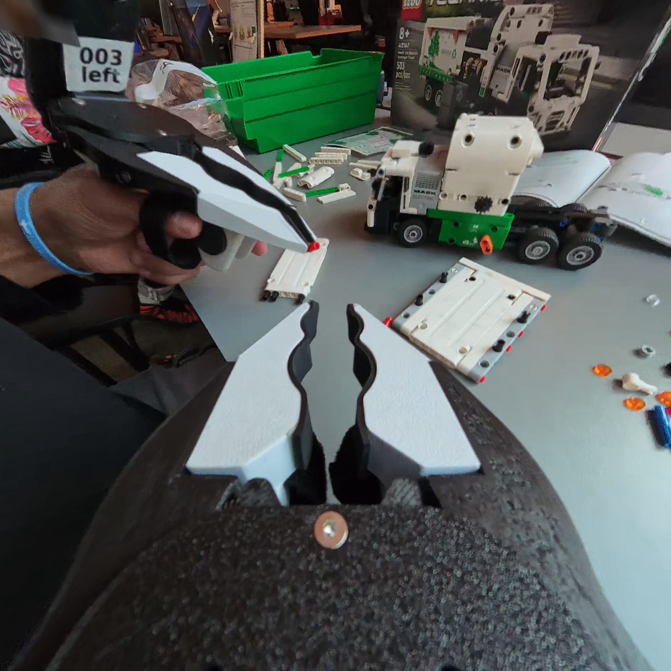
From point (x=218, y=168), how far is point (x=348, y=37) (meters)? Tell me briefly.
Approximately 4.101 meters.
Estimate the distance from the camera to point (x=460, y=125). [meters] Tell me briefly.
About 0.223 meters.
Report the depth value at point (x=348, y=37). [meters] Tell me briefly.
Approximately 2.954 meters.
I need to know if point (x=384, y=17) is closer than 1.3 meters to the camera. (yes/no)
no
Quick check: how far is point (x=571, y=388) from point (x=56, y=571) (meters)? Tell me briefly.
0.318 meters or so.
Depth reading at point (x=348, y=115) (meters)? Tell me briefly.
Maybe 0.548 meters.
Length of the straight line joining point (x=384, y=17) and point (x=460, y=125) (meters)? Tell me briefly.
Roughly 4.180 meters in a straight line.
